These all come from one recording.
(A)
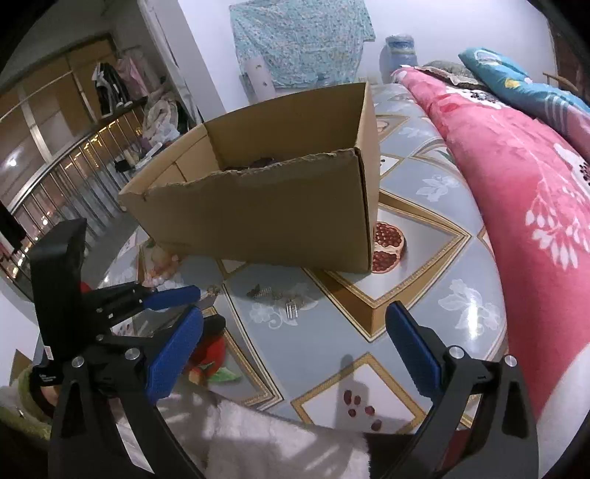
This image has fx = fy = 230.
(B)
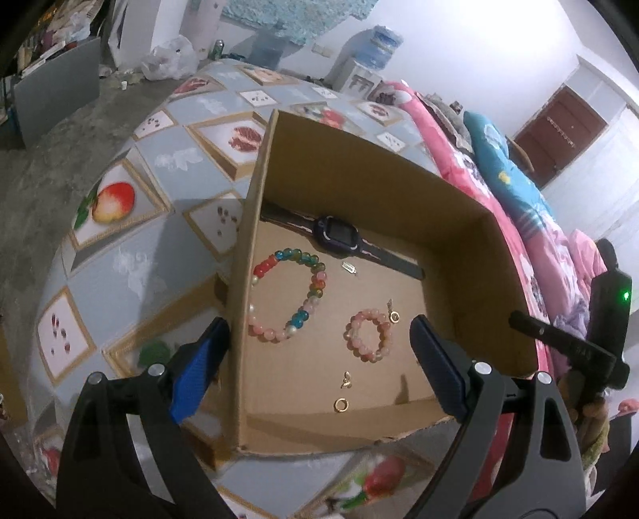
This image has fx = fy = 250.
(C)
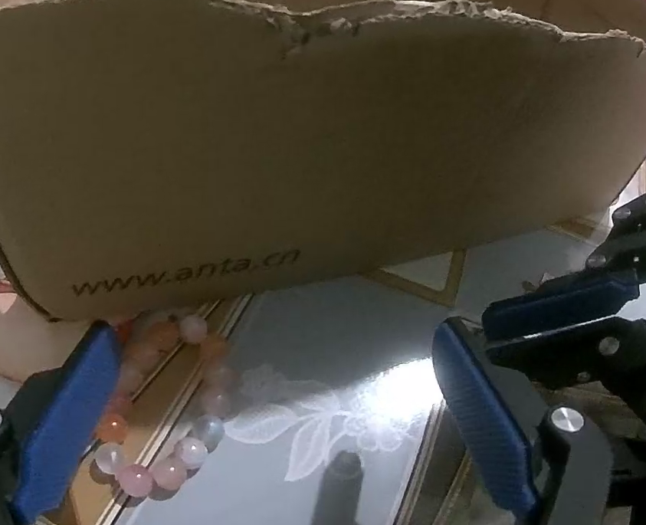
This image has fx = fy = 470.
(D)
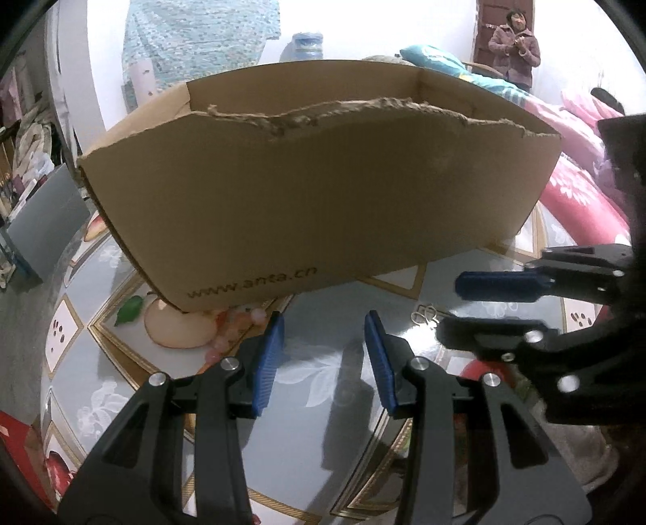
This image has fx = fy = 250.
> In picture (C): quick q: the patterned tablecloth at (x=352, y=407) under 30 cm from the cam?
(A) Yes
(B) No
A
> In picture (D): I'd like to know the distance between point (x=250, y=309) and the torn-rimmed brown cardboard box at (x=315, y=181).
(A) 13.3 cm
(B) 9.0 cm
B
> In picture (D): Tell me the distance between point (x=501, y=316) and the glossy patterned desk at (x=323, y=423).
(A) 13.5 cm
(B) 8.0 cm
A
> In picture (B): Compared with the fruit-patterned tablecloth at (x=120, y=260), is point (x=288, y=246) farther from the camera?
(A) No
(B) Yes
B
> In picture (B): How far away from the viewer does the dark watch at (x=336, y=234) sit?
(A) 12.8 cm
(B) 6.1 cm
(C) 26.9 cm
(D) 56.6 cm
C
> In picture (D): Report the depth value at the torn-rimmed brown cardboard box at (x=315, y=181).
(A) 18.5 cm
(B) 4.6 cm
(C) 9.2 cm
C
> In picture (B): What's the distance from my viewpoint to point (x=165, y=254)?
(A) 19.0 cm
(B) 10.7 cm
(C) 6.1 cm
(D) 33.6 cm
A
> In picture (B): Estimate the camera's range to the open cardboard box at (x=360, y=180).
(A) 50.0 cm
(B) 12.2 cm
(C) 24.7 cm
C
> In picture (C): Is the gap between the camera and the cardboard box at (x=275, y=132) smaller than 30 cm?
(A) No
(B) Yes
B
